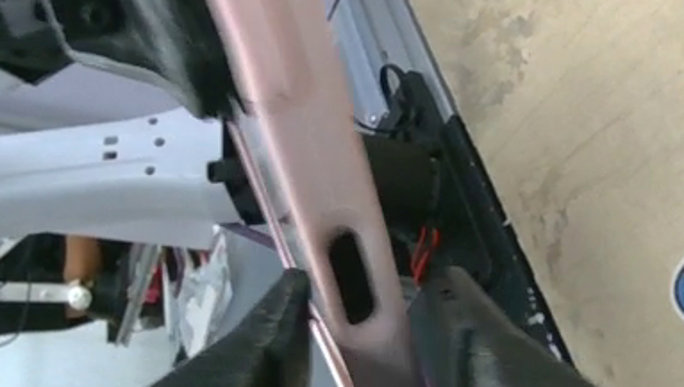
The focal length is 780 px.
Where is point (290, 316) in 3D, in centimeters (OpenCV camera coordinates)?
(-0.7, 1.8, 11.4)

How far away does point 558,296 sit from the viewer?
0.405 metres

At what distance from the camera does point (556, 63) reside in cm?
43.5

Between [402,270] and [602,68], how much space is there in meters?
0.201

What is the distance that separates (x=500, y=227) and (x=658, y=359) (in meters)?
0.141

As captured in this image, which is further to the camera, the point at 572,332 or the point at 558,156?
the point at 558,156

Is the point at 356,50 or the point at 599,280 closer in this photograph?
the point at 599,280

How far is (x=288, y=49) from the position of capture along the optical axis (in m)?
0.097

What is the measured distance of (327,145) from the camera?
0.104 metres

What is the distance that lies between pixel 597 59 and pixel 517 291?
0.134 meters

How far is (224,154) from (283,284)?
1.081ft

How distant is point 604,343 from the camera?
1.208 feet

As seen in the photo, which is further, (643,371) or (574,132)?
(574,132)

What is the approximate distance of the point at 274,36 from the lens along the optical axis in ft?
0.314

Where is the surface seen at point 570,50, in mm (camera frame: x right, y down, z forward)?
(127, -79, 425)

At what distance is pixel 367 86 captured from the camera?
0.665m

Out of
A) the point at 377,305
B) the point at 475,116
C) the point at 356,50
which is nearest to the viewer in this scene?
the point at 377,305

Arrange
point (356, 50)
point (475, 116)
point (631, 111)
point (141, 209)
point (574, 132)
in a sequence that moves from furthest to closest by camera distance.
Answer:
point (356, 50)
point (475, 116)
point (141, 209)
point (574, 132)
point (631, 111)

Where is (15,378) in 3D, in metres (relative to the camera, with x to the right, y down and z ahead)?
(-1.193, 0.681, 2.889)

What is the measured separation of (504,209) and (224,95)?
0.340 metres

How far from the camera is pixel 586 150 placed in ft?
1.313

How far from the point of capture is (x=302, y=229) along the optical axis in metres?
0.109

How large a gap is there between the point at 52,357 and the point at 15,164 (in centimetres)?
271.1
